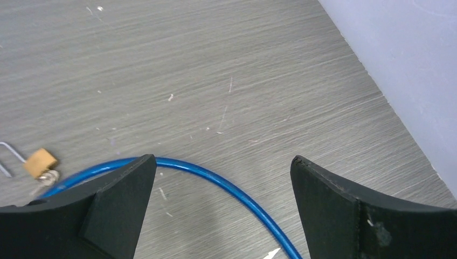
Operator: In which lateral direction, left or right, does the padlock at (40,162) sit relative to the gripper?
Robot: left
Operator: Still short of the padlock at (40,162) after the jaws advance 100 millimetres straight ahead? Return a boolean.
Robot: False
Operator: Relative to the hand, does the key at (50,176) fall on the left or right?
Robot: left
Operator: Find the depth of the key at (50,176). Use mm. Leave out the unit.
Robot: 278
